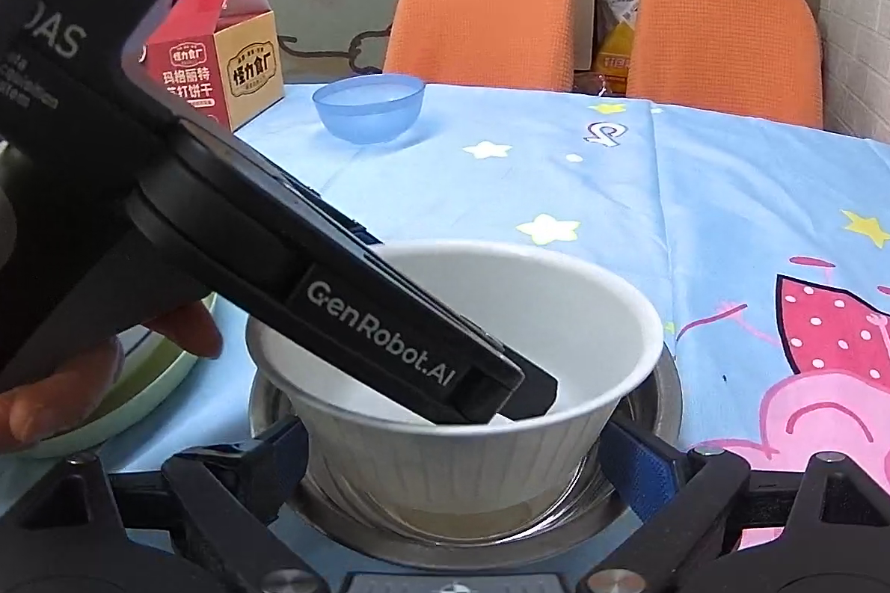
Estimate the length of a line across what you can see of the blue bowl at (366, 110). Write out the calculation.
Physical size: about 8.8 cm
Opposite edges: (319, 116), (422, 102)
Size in pixels = sqrt((422 - 319)^2 + (116 - 102)^2) = 104 px
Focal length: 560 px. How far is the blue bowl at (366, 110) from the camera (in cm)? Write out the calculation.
Distance from the camera = focal length * physical size / size in pixels = 560 * 8.8 / 104 = 47.4 cm
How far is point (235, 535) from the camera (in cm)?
6.4
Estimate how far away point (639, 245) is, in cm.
33.0
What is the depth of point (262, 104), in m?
0.59
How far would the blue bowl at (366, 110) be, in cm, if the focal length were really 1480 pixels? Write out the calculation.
Distance from the camera = focal length * physical size / size in pixels = 1480 * 8.8 / 104 = 125.2 cm
